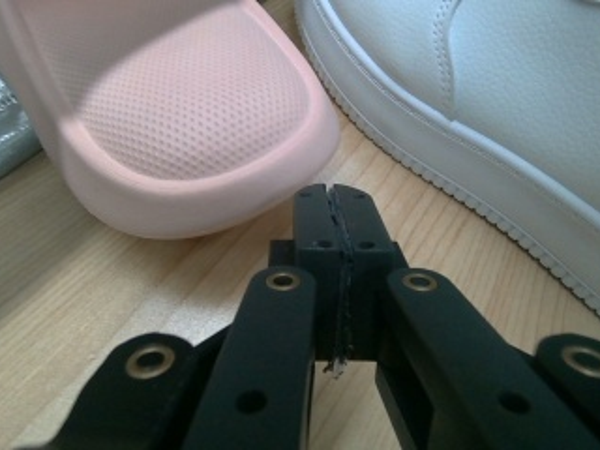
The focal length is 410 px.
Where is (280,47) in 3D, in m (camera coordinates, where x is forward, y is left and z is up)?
(0.142, 0.007, 0.062)

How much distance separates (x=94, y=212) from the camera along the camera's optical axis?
0.12m

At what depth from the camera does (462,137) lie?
147 mm

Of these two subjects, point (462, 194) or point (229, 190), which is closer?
point (229, 190)

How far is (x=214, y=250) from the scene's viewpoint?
0.480 ft

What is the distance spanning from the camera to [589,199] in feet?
0.42

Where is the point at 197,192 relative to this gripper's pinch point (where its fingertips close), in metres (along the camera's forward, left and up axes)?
(0.002, 0.033, 0.004)

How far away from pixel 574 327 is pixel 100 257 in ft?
0.56

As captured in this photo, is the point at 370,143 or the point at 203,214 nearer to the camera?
the point at 203,214

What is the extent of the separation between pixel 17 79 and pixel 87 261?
65 millimetres

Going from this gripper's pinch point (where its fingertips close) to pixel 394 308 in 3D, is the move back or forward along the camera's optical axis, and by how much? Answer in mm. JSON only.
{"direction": "back", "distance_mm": 37}

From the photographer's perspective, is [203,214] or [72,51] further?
[72,51]

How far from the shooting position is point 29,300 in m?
0.13

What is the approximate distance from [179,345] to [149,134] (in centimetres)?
7.2

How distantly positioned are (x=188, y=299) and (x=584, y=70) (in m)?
0.14

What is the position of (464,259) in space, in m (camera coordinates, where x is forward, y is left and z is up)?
(0.155, -0.063, -0.013)

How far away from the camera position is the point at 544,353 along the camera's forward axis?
58mm

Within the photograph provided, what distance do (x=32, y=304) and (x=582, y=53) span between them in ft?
0.60

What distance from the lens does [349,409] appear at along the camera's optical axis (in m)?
0.13

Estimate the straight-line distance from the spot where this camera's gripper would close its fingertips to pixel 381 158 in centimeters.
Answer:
7.8

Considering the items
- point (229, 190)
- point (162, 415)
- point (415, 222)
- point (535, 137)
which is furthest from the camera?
point (415, 222)

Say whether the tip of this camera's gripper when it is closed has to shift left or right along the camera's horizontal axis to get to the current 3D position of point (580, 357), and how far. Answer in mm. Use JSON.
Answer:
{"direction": "right", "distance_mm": 35}

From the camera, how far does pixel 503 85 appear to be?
0.13 metres

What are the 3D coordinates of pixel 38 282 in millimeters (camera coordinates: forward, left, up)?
(134, 86, -19)

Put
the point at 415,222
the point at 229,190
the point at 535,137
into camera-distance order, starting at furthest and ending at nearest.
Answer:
1. the point at 415,222
2. the point at 535,137
3. the point at 229,190

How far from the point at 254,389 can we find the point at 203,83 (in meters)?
0.10

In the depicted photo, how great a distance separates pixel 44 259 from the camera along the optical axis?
13.7 centimetres
